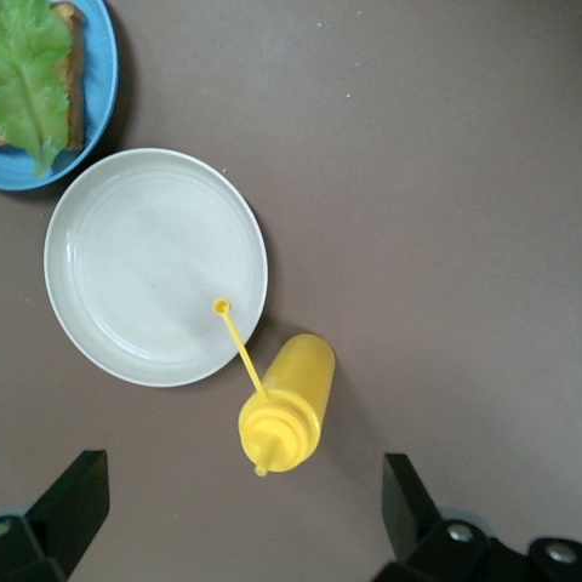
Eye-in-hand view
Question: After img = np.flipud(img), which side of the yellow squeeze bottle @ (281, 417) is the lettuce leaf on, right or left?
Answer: left

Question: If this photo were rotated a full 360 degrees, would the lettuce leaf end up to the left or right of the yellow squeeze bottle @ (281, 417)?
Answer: left

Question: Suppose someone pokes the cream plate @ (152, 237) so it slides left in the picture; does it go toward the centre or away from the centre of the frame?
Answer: away from the centre

